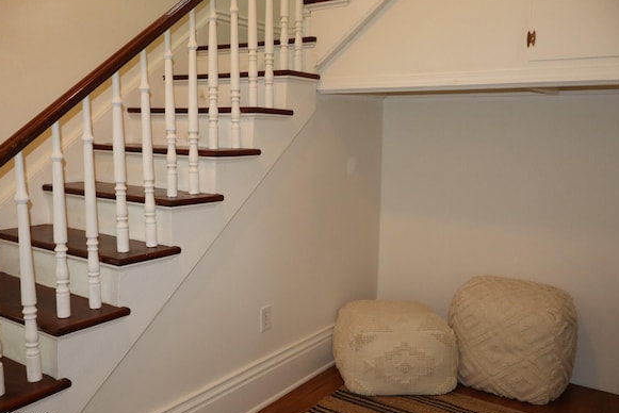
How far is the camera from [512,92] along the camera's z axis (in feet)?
9.72

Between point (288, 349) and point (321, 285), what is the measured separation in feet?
1.38

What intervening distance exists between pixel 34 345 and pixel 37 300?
1.14 ft

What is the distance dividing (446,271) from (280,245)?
1211mm

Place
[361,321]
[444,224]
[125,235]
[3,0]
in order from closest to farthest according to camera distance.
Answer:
[125,235], [3,0], [361,321], [444,224]

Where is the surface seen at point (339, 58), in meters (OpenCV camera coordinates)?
(0.15, -0.74, 2.65)

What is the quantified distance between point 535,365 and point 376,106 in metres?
1.75

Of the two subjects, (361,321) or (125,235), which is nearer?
(125,235)

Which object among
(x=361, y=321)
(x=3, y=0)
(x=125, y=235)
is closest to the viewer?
(x=125, y=235)

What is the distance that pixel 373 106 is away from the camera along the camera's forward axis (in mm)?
3339

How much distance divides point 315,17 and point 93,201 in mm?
1474

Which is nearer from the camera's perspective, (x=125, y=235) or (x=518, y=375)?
(x=125, y=235)

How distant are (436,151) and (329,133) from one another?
0.78 m

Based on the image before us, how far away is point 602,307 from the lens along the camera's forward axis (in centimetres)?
284

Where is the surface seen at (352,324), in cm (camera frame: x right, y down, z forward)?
(23, 63, 280)

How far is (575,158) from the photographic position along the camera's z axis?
9.39 feet

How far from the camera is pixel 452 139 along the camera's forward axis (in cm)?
324

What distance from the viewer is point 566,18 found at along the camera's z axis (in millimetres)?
2054

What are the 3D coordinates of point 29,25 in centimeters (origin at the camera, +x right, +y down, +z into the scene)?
(-129, -84, 241)

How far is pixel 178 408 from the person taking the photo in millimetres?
2203

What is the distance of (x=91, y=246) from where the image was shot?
1837mm

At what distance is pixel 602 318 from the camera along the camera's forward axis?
9.33 ft

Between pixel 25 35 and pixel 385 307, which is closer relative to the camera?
pixel 25 35
